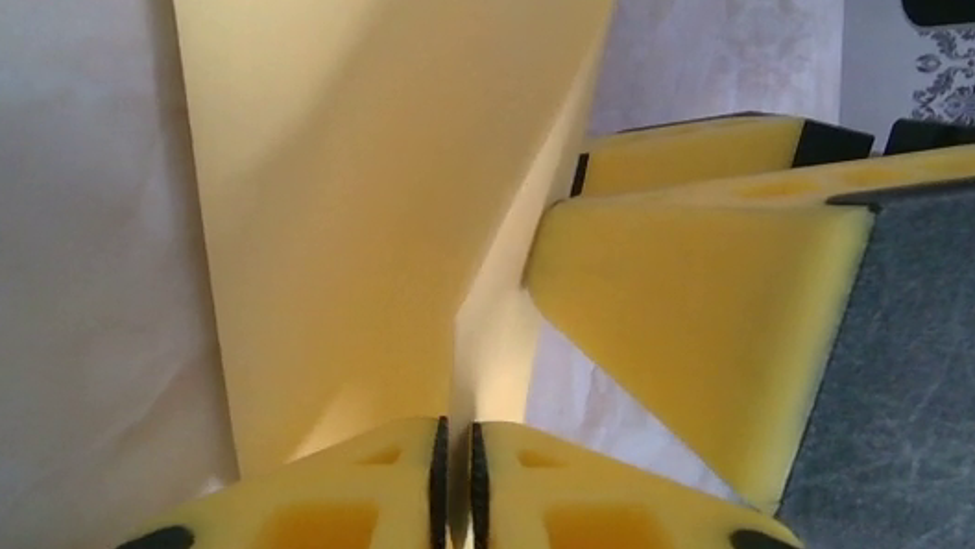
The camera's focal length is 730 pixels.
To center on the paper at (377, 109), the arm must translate left.
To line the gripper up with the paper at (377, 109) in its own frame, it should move 13 millimetres to the left and 34 millimetres up.
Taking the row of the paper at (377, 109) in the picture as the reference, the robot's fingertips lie below it.
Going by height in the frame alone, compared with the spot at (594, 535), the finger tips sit higher.
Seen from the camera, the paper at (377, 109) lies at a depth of 110 millimetres.
